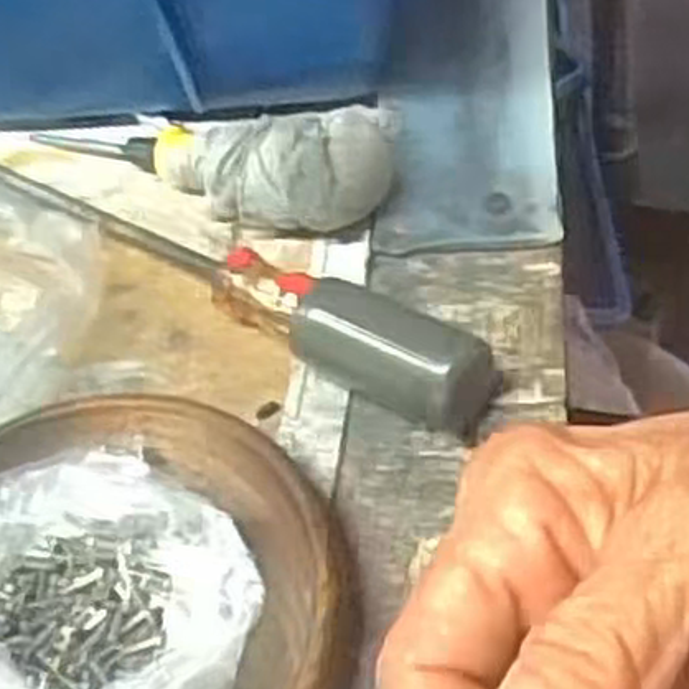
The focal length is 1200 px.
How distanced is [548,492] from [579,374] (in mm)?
541

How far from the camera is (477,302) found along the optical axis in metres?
0.320

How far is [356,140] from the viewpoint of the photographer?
32.3 centimetres

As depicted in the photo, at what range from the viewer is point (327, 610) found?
0.838ft

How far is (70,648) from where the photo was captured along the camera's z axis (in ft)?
0.888

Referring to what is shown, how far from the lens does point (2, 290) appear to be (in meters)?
0.346

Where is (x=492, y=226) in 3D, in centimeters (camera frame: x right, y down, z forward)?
(4.1, -3.2, 32.8)

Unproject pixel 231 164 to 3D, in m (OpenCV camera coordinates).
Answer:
(-0.030, -0.049, 0.329)

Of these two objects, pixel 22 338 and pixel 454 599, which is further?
pixel 22 338

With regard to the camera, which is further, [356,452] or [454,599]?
[356,452]

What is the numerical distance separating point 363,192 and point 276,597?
11.3 cm

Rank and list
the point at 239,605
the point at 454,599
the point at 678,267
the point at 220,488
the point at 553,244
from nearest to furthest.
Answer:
the point at 454,599 < the point at 239,605 < the point at 220,488 < the point at 553,244 < the point at 678,267

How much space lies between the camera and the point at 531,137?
1.115ft

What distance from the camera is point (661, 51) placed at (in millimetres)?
1297

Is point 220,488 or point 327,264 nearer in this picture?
point 220,488

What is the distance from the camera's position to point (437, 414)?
0.938ft

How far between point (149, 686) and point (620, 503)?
0.342 feet

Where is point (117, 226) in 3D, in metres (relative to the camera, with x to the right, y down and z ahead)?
(-0.063, -0.033, 0.344)

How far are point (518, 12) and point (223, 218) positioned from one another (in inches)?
4.44

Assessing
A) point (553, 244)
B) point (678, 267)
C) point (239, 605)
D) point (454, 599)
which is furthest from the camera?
point (678, 267)

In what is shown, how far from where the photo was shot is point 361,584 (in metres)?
0.276

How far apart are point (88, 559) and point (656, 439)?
0.459ft

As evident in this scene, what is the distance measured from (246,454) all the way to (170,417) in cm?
2.4
